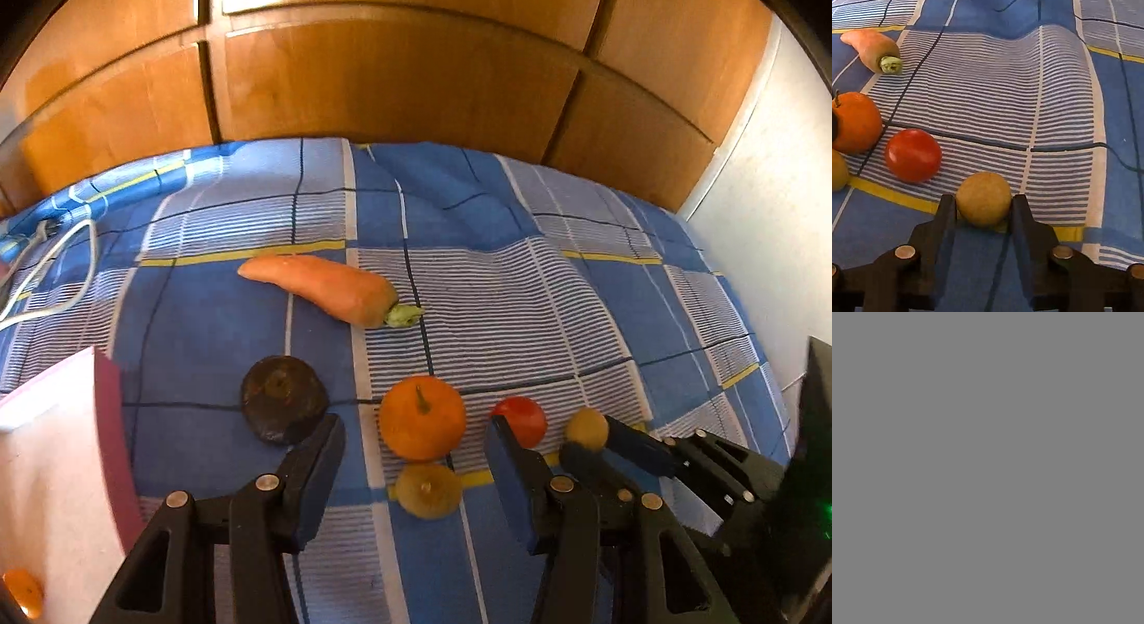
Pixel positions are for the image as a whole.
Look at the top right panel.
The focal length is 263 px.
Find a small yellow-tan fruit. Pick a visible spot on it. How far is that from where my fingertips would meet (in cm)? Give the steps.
Where the fingertips would meet: pixel (985, 204), depth ~ 12.9 cm
Small yellow-tan fruit: pixel (985, 197), depth ~ 11.1 cm
Ahead = object depth - fingertip depth = 11.1 - 12.9 = -1.8 cm
Right of the fingertips ~ 0.0 cm
Down from the fingertips ~ -0.8 cm
Distance = sqrt(ahead**2 + right**2 + down**2) = sqrt((-1.8)**2 + 0.0**2 + (-0.8)**2) = 2.0 cm
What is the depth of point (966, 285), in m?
0.104
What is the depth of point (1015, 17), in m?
0.219
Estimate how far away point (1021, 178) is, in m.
0.136
